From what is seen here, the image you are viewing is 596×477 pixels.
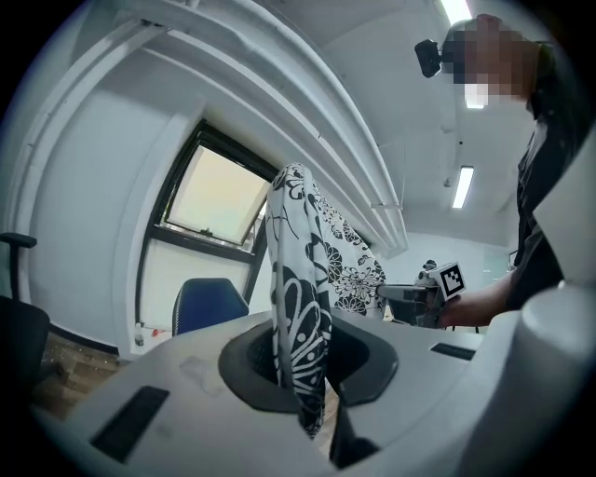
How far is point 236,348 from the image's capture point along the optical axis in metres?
0.055

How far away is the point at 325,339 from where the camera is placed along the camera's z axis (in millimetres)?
73

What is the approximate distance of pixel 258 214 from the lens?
3.238 ft

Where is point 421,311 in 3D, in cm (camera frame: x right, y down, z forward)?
(24.4, 14.8, 20.8)

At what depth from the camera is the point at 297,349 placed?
68 mm

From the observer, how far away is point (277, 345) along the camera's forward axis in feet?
0.230

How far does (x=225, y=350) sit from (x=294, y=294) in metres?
0.046

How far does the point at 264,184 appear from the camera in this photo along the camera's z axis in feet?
2.927

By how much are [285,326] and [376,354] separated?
0.049 metres

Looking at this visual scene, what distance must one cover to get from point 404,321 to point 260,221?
99.5 centimetres

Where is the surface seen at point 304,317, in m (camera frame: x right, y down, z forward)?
(0.003, 0.046, 0.074)

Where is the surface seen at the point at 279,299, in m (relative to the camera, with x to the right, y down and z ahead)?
(-0.011, 0.036, 0.076)

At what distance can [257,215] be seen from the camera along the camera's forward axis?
0.989 metres

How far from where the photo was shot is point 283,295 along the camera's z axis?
3.00 inches

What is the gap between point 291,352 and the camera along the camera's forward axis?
0.068 metres
